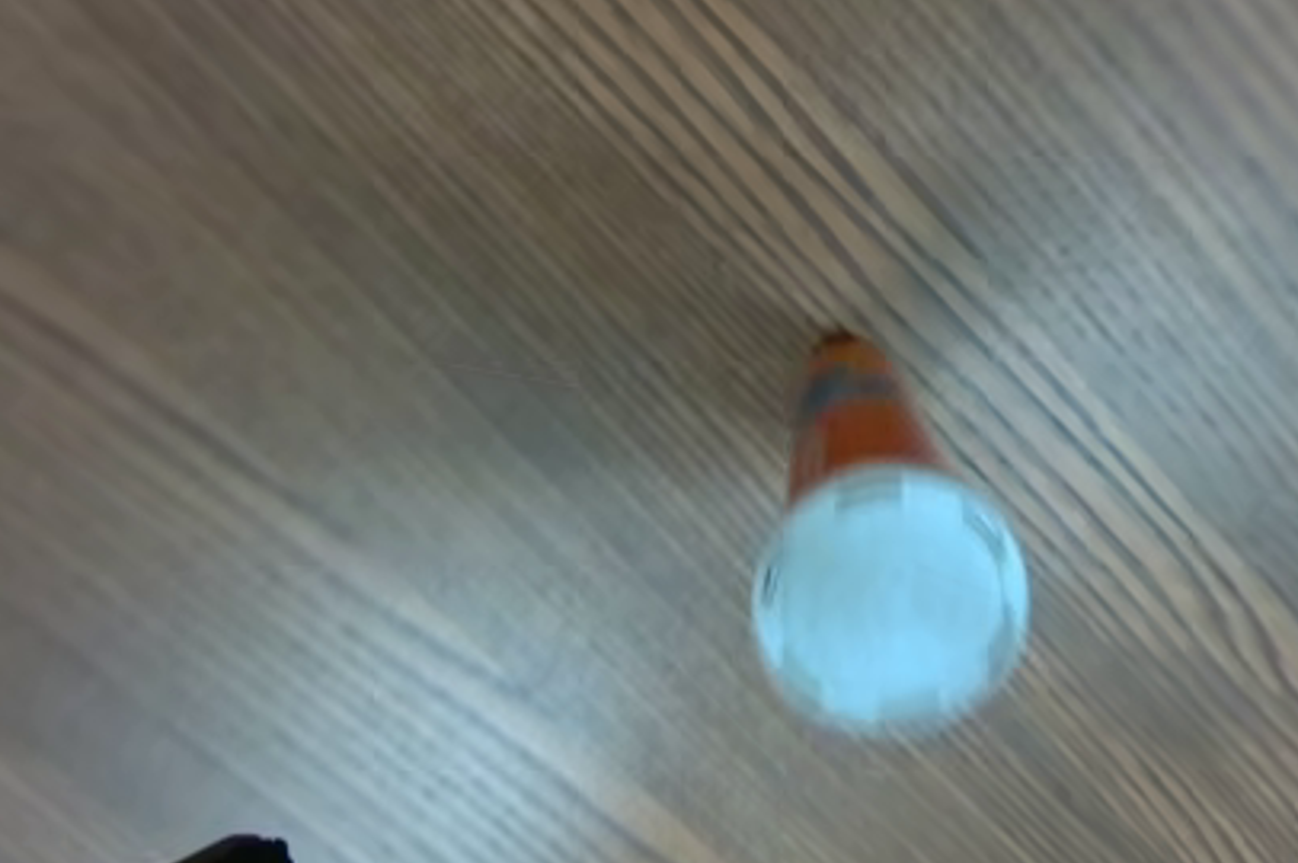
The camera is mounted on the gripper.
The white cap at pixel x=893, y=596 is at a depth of 12.4 centimeters.
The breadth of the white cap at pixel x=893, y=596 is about 3.3 centimeters.
